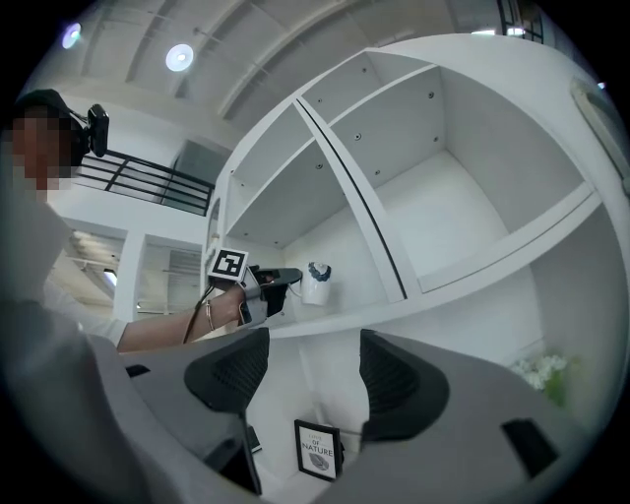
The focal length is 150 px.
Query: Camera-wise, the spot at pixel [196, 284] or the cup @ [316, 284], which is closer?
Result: the cup @ [316, 284]
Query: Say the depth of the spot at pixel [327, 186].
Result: 36.7 centimeters
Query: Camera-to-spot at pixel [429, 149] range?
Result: 28.6 centimeters
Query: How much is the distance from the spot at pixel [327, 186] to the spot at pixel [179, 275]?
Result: 364.1 centimeters
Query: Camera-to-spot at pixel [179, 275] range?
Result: 247.2 centimeters
